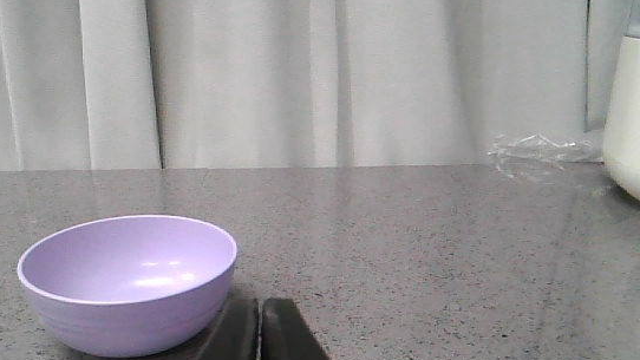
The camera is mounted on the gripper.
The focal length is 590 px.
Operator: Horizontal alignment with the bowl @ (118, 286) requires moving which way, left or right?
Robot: Left.
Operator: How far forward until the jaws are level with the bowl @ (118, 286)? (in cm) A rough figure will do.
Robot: 26cm.
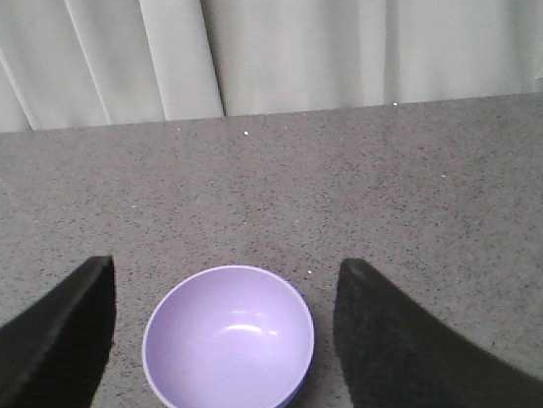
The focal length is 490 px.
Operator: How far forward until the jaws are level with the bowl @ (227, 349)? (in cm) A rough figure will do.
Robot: 23cm.
